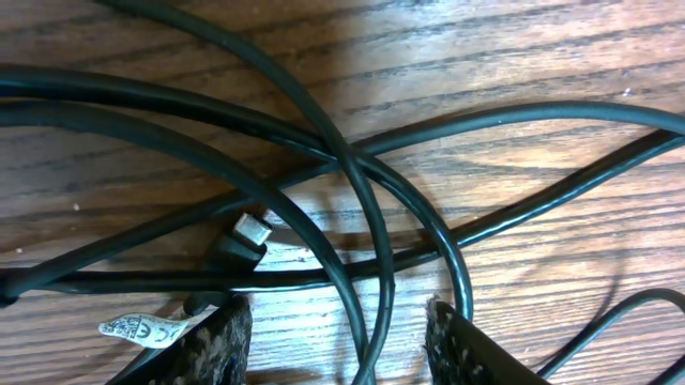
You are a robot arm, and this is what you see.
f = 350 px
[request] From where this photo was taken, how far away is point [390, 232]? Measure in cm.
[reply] 9.6 cm
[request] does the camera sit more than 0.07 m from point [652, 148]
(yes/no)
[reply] yes
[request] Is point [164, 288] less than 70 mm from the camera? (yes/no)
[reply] no
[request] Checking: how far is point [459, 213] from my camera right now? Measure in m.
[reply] 0.096 m
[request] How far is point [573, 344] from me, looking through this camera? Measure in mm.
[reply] 130 mm
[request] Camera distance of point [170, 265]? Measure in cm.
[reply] 9.1 cm
